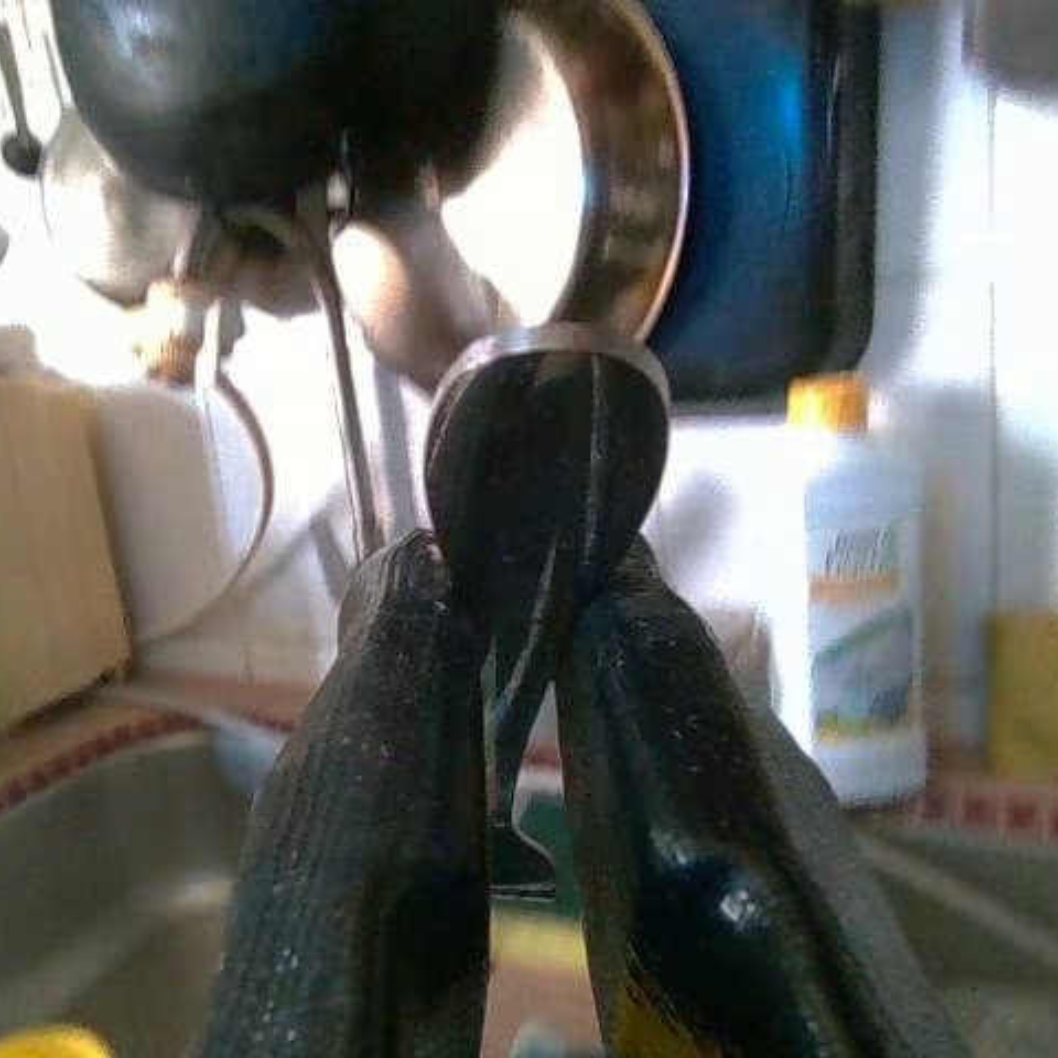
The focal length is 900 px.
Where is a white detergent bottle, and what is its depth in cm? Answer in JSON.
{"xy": [843, 611], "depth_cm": 44.9}
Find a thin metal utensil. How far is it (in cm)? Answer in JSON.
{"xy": [549, 417], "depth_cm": 7.8}
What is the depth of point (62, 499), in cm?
75.2
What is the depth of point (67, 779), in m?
0.660
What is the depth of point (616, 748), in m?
0.068
